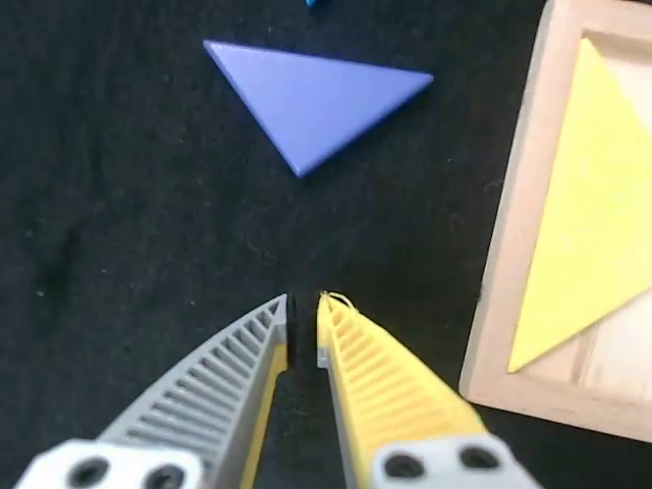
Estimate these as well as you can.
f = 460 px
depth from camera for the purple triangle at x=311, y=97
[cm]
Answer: The depth is 12.8 centimeters.
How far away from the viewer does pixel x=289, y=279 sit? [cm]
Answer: About 14.0 centimeters from the camera.
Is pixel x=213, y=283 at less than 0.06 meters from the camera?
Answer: no
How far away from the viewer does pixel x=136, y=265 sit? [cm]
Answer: Looks like 14.1 centimeters.
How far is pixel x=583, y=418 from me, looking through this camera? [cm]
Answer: Estimated at 13.4 centimeters.
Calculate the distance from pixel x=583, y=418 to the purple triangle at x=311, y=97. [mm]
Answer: My estimate is 120 millimeters.
